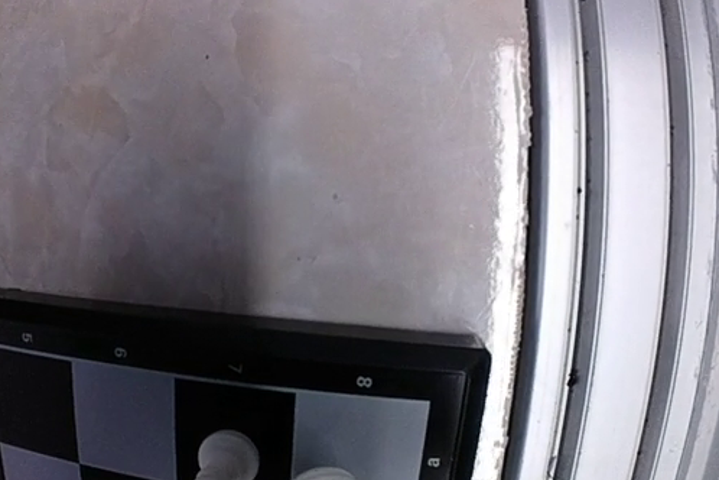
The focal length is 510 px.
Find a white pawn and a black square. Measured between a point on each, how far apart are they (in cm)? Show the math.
White pawn: pixel (227, 454), depth: about 12.0 cm
Black square: pixel (32, 386), depth: about 12.9 cm
Difference in the image plane: about 6.3 cm
Depth difference = 12.9 - 12.0 = 0.9 cm
Distance = sqrt(difference in the image plane^2 + depth difference^2) = sqrt(6.3^2 + 0.9^2) = 6.4 cm
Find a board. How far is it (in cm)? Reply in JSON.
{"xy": [38, 425], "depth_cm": 13.1}
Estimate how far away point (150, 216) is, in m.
0.14
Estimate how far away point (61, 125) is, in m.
0.13
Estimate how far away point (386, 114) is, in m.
0.13
